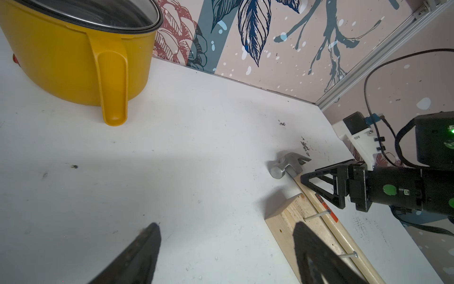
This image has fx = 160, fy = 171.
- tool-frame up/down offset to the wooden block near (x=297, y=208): 5.0 in down
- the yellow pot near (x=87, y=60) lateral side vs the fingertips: Left
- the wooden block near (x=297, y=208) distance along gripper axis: 4.9 in
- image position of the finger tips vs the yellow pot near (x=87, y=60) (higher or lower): Lower
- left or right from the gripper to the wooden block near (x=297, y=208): Right
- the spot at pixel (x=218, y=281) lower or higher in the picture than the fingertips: Lower
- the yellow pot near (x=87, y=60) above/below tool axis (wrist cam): 3.2 in up
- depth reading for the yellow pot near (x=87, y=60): 6.9 in
